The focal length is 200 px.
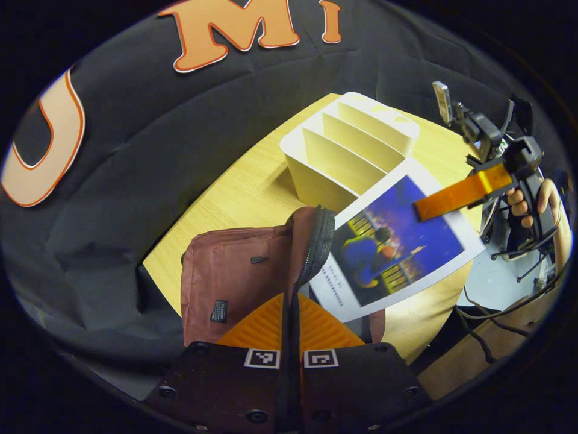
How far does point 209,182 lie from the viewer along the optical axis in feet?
1.79

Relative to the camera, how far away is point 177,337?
378 millimetres

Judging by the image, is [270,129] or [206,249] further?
[270,129]

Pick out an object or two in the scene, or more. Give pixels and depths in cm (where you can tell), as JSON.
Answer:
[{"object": "schoolbag", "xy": [237, 271], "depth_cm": 32.3}, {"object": "book", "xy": [400, 241]}]

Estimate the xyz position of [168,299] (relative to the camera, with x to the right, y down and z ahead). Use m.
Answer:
(-0.317, 0.244, 0.392)

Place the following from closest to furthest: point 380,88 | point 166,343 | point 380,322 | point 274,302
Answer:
point 274,302 → point 380,322 → point 166,343 → point 380,88

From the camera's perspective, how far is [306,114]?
711 mm

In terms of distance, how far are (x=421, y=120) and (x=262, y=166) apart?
79.7cm

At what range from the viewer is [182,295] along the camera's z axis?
29.8cm

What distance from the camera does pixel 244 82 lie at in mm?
363

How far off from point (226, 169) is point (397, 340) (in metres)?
0.73

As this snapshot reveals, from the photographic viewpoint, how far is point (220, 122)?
0.41 meters

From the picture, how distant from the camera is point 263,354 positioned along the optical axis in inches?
2.53

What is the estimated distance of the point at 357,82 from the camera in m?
0.86

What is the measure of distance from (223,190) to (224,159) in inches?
4.30

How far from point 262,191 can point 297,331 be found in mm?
476

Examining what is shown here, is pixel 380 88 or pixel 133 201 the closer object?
pixel 133 201

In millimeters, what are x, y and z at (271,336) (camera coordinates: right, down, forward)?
(-9, 72, 85)
